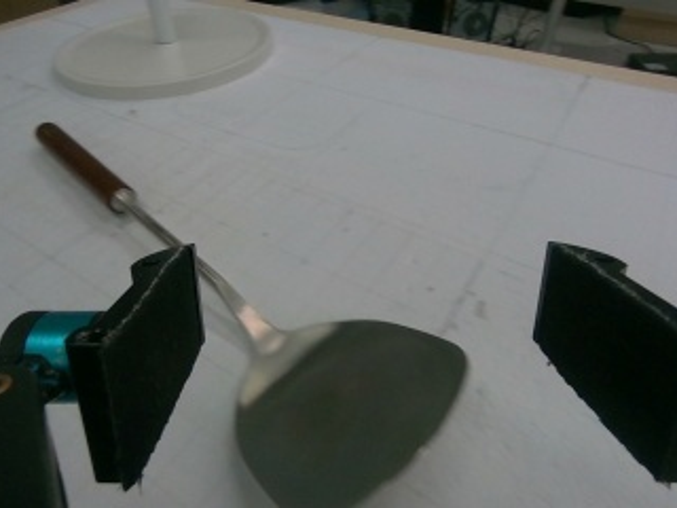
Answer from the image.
What depth would a depth sensor at the camera report for the spot at (x=9, y=142)? A rough figure will do.
13 in
What is the distance between the camera and the spatula at (x=297, y=358)? A rough figure will do.
7 in
is the spot at (x=178, y=413) more distant from the lens than the spot at (x=337, y=166)
No
I'd like the distance from the camera to the spot at (x=193, y=22). A rough figure will do.
19 in
How far away from the viewer does the spot at (x=267, y=269) sit? A rough figure will do.
9 in
camera distance: the spot at (x=312, y=62) less than the spot at (x=102, y=464)?
No
